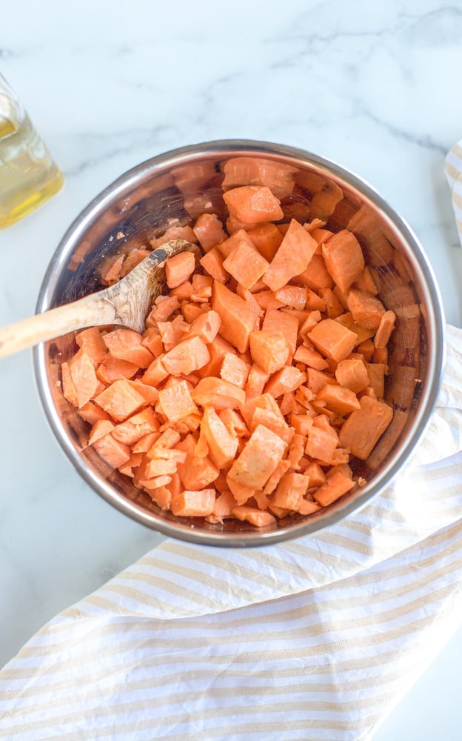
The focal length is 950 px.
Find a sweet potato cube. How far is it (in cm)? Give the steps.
Location: (290, 256)
Edge pixels: (271, 289), (306, 230)
Apparent size = √((306 − 271)² + (289 − 230)²) = 69 px
Real size ≈ 4.1 cm
Distance from the camera = focal length × real size ÷ apparent size = 950 × 4.1 ÷ 69 = 56.4 cm
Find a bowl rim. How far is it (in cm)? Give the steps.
Location: (432, 340)
Edge pixels: (178, 147), (314, 533)
Apparent size = √((314 − 178)² + (533 − 147)²) = 409 px
Real size ≈ 23.1 cm
Distance from the camera = focal length × real size ÷ apparent size = 950 × 23.1 ÷ 409 = 53.7 cm
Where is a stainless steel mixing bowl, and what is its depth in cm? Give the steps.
Location: (303, 202)
Edge pixels: (43, 282), (443, 324)
Apparent size = √((443 − 43)² + (324 − 282)²) = 402 px
Real size ≈ 23.5 cm
Distance from the camera = focal length × real size ÷ apparent size = 950 × 23.5 ÷ 402 = 55.5 cm
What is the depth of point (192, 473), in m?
0.56
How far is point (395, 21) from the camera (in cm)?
65.2
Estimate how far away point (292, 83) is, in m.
0.65
